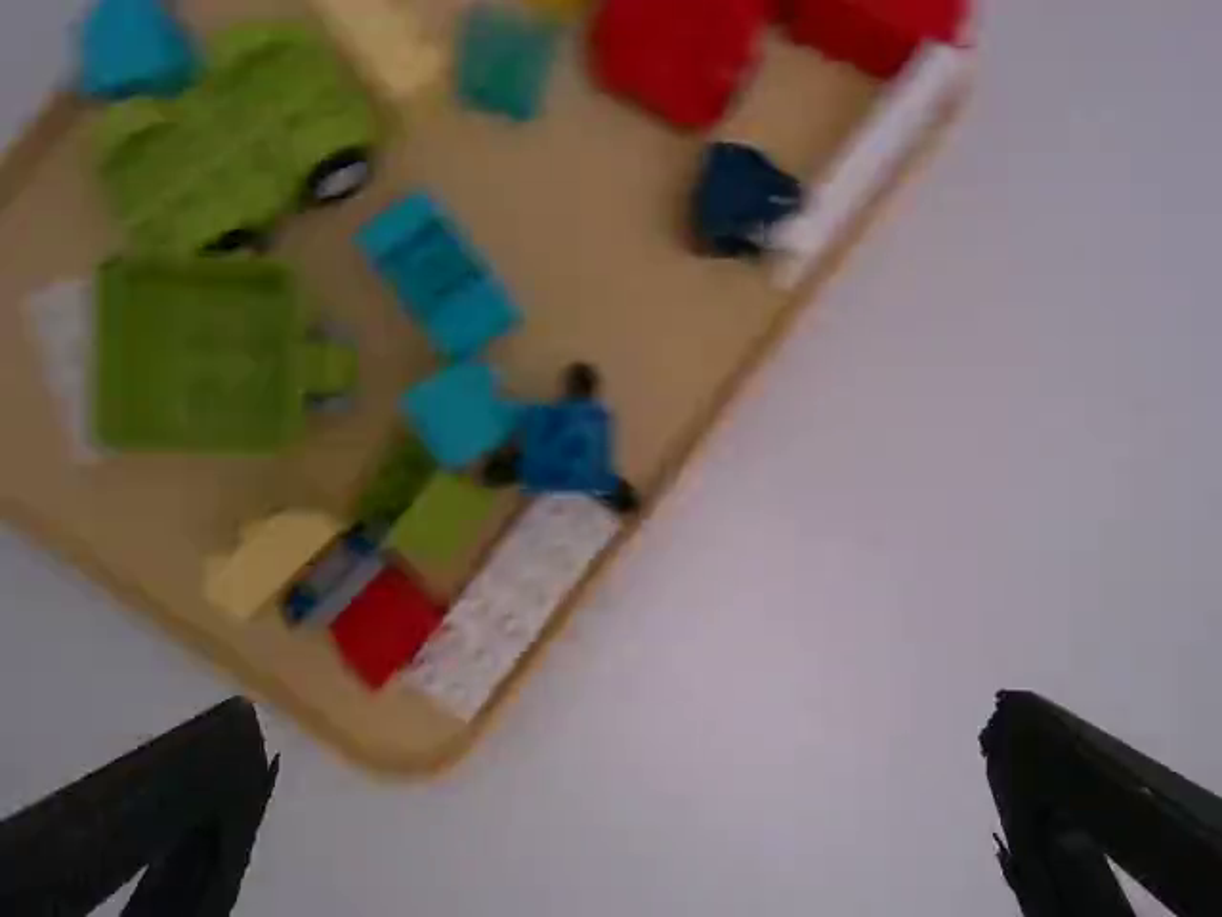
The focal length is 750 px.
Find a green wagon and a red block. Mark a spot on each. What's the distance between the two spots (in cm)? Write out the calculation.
Green wagon: pixel (197, 365), depth ≈ 24.8 cm
Red block: pixel (386, 623), depth ≈ 26.9 cm
Offset in the image plane ≈ 10.7 cm
Depth offset = 26.9 - 24.8 = 2.1 cm
Distance = sqrt(offset in the image plane^2 + depth offset^2) = sqrt(10.7^2 + 2.1^2) = 10.9 cm
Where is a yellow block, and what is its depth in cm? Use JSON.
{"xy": [273, 558], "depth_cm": 25.7}
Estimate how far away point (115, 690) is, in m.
0.284
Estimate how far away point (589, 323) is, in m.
0.295
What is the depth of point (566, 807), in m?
0.301
